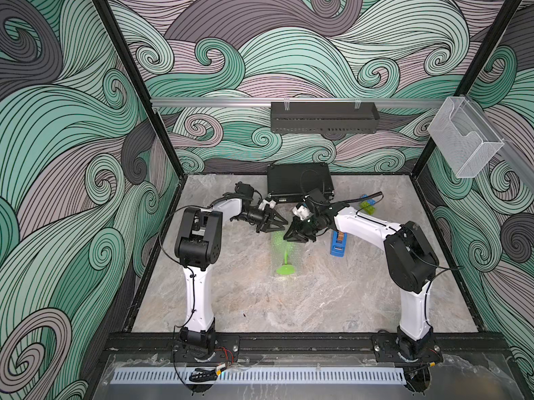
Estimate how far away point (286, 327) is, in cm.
79.4
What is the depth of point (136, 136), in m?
0.93
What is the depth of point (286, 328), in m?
0.79
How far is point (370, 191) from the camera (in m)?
1.18
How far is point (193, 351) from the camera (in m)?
0.68
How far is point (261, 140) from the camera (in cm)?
114.5
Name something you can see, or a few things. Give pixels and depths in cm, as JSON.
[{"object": "black case", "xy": [301, 181], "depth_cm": 79.8}]
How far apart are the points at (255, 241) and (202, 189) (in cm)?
39.7
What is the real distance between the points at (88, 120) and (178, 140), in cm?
44.8
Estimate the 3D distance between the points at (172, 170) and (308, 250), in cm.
77.1
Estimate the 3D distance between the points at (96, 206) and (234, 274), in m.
0.49
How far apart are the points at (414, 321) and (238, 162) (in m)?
0.96
